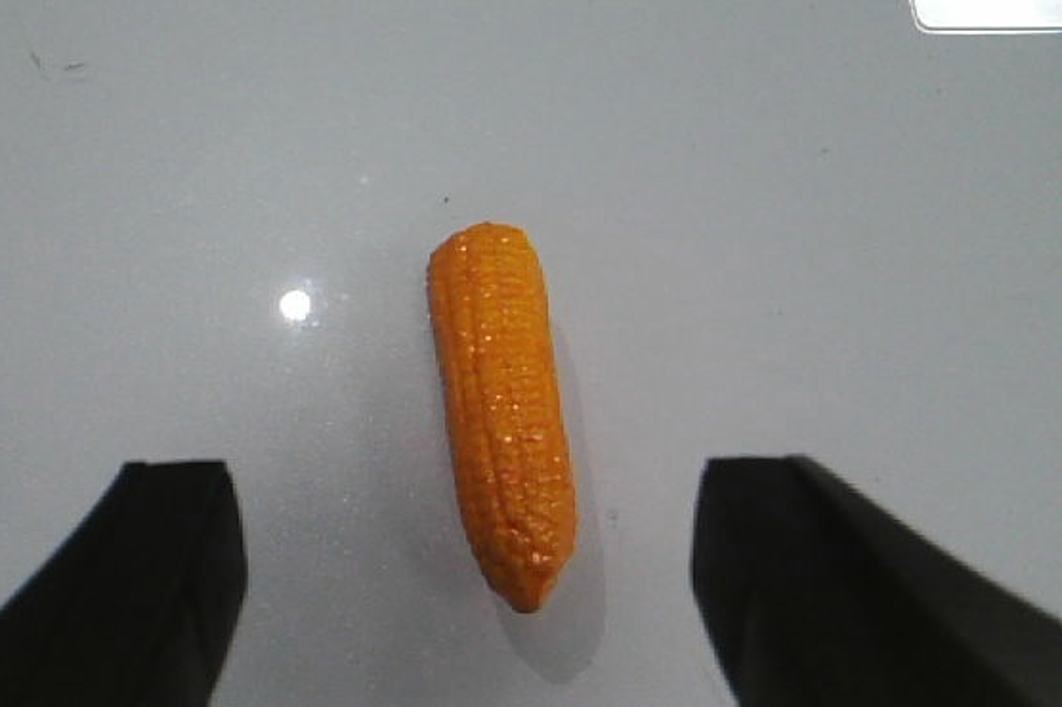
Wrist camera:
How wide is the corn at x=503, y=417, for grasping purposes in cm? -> ~3.9 centimeters
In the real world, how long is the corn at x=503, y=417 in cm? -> ~13.6 centimeters
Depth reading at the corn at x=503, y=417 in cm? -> ~30.1 centimeters
